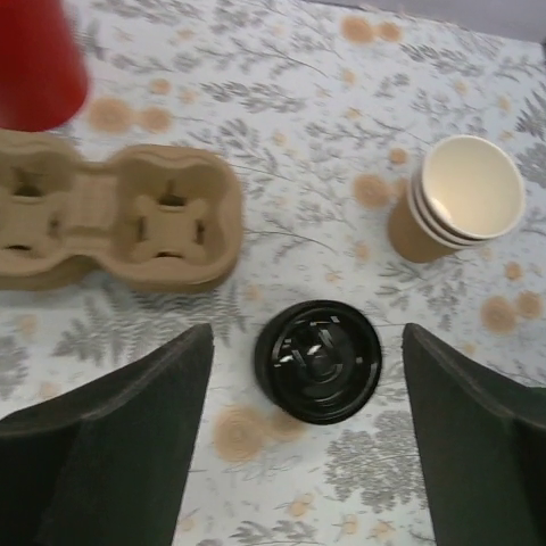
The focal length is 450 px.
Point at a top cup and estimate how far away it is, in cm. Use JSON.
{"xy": [472, 184], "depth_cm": 35.6}
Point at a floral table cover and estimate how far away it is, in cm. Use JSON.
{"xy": [323, 101], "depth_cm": 47.5}
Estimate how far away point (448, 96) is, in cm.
51.5
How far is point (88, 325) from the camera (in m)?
0.37
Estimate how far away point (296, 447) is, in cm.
38.0
